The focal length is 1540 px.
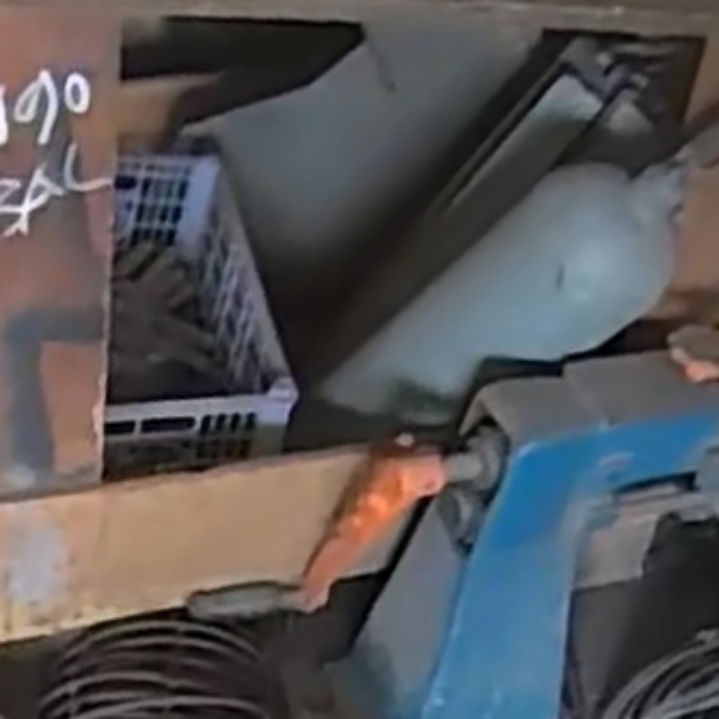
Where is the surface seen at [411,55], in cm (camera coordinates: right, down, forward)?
(6.2, -36.3, 184.7)

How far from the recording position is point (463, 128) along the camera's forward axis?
1.924 m

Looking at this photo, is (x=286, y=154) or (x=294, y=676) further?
(x=286, y=154)

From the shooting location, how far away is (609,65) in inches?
62.68

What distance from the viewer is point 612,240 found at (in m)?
1.374

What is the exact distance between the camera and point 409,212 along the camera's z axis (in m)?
2.040

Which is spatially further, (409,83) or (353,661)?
(409,83)

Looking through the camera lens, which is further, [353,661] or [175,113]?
[175,113]

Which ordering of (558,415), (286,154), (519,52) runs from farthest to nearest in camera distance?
(286,154), (519,52), (558,415)

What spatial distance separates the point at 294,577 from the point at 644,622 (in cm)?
48.5

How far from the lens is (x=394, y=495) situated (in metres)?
1.367

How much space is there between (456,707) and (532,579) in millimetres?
153

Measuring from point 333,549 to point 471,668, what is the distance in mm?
183

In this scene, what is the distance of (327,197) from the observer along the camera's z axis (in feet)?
6.884

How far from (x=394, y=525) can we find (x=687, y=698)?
1.270ft

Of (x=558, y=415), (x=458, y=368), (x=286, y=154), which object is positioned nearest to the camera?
(x=558, y=415)

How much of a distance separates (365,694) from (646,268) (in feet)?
1.583

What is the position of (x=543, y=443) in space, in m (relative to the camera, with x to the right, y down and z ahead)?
(0.161, 0.074, 1.348)

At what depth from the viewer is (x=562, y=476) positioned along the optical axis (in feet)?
4.498

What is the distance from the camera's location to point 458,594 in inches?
55.94

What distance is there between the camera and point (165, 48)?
83.37 inches

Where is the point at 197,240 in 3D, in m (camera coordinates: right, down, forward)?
(-0.195, -0.143, 1.865)

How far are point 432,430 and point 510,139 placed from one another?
360 millimetres
